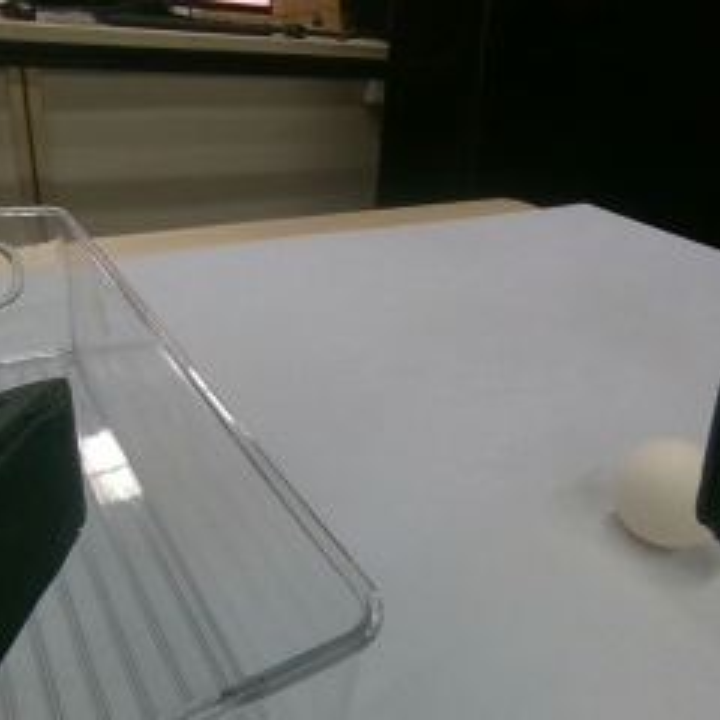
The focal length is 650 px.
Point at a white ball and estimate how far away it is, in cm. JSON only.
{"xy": [661, 466], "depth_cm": 23.0}
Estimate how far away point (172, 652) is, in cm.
18.7
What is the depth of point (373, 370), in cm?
34.1
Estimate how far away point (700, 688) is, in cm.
19.4
